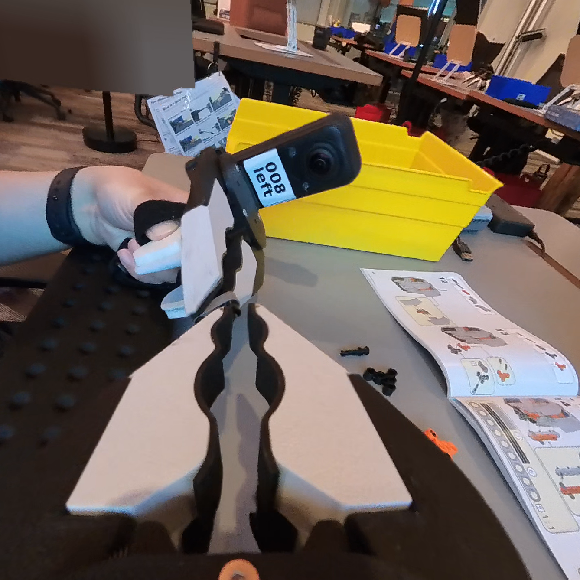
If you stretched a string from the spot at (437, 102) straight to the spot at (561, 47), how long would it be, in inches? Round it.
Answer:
162 in
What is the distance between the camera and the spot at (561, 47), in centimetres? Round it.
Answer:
593 cm
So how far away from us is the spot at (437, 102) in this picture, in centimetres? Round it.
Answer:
322 cm
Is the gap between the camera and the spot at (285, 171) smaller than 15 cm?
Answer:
no
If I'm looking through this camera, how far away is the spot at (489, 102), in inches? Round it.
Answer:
101 in
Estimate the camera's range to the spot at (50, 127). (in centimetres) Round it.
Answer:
265 cm
